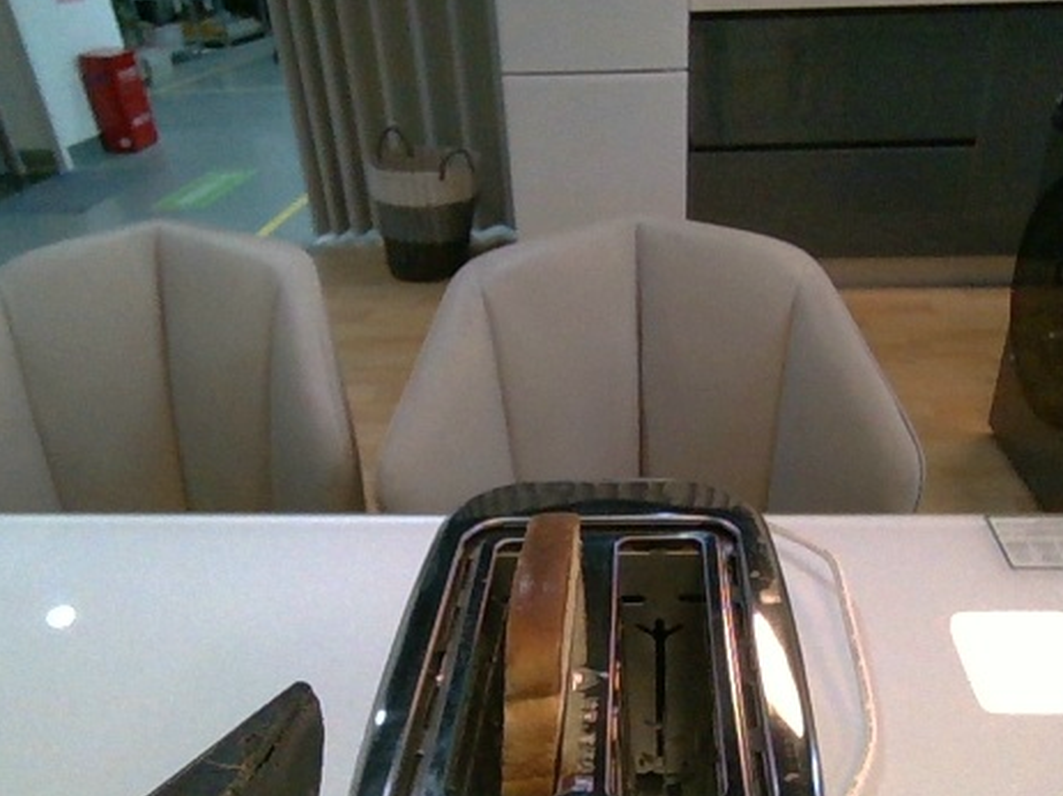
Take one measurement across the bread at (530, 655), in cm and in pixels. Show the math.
Real size ≈ 2.1 cm
Opposite edges: (505, 653), (569, 660)
Size in the image = √((569 - 505)² + (660 - 653)²) = 64 px
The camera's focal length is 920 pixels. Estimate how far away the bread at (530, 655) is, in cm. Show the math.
Depth = focal length × real size / size in the image = 920 × 2.1 / 64 = 30.2 cm
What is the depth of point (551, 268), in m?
0.883
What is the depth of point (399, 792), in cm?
29.3
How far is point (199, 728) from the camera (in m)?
0.577
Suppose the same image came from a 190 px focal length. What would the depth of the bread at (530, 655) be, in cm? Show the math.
Depth = focal length × real size / size in the image = 190 × 2.1 / 64 = 6.2 cm
